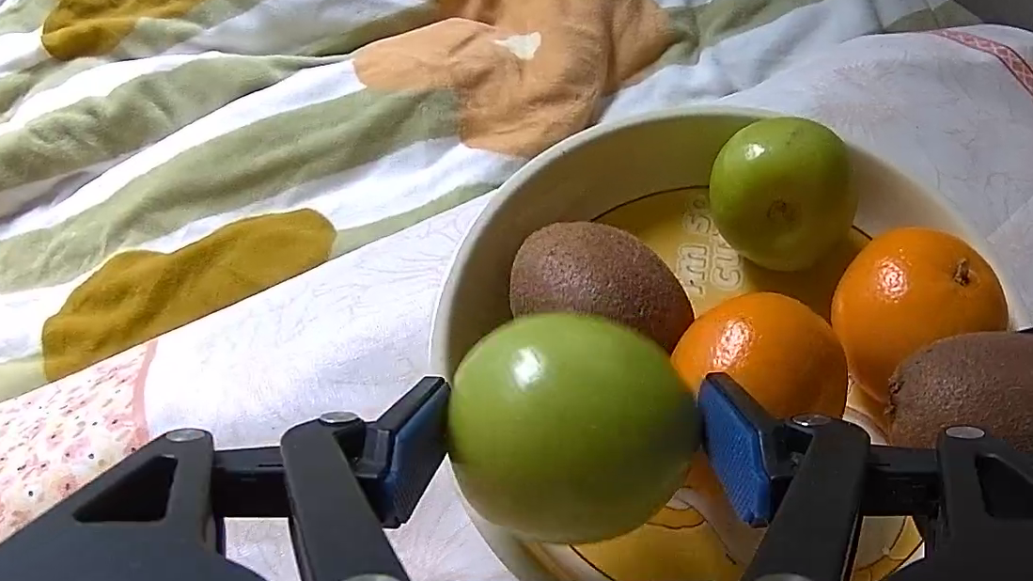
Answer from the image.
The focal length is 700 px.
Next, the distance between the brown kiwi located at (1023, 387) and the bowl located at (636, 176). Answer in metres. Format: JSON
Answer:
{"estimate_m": 0.165}
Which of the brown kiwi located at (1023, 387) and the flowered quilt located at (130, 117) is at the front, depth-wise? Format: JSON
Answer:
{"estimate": "brown kiwi"}
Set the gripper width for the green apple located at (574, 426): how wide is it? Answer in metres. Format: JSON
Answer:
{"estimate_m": 0.050}
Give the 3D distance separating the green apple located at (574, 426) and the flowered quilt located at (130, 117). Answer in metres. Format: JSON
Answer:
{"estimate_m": 0.612}
